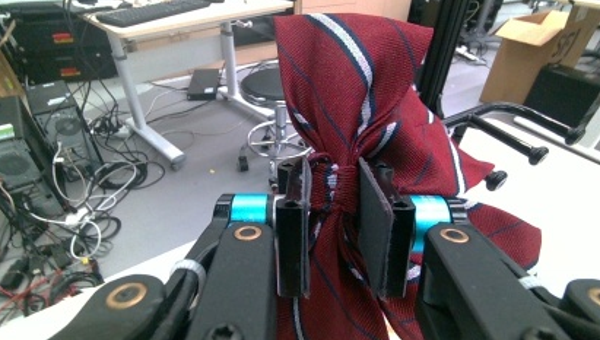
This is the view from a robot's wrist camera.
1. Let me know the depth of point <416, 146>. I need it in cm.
11.7 cm
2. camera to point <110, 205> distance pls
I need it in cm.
130.1 cm
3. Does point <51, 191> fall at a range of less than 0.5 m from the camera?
no
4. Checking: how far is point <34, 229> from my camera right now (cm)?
114.9 cm
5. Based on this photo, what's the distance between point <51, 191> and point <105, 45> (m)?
1.390 m
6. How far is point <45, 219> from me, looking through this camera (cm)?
118.7 cm
